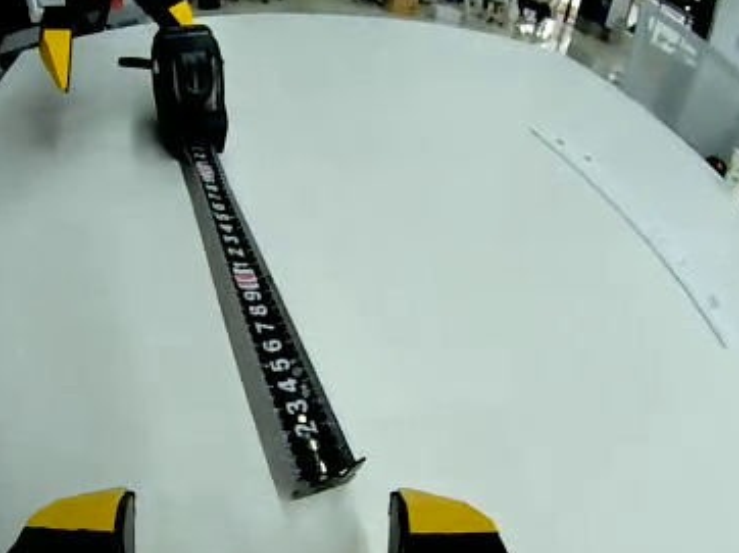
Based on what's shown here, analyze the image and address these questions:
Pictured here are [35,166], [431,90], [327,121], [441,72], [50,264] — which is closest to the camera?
[50,264]

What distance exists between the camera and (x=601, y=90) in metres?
0.737

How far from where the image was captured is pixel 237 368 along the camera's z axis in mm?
174

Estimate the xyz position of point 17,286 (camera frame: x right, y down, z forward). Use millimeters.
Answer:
(-179, 5, 168)

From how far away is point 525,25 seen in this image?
4.380 m

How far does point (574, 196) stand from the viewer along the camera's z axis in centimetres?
35.7

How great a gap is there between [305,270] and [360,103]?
0.748 ft

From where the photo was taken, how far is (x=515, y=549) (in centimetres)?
14.7

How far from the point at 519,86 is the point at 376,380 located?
0.534m

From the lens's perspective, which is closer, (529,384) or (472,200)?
(529,384)

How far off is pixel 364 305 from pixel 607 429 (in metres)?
0.151

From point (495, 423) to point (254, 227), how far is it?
164mm

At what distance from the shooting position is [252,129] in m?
0.313

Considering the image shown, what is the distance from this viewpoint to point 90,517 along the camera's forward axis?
0.234ft

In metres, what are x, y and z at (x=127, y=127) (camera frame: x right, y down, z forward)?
(-0.187, -0.122, 0.290)

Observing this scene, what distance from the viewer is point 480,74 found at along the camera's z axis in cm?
55.2

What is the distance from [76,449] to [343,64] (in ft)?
1.523

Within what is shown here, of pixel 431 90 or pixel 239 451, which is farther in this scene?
pixel 431 90

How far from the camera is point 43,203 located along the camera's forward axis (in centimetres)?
21.5

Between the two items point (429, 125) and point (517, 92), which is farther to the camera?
point (517, 92)

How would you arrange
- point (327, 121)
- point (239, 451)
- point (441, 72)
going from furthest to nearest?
point (441, 72), point (327, 121), point (239, 451)

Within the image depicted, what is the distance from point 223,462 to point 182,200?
161 mm

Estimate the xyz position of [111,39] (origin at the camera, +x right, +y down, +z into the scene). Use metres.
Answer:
(-0.334, -0.336, 0.452)
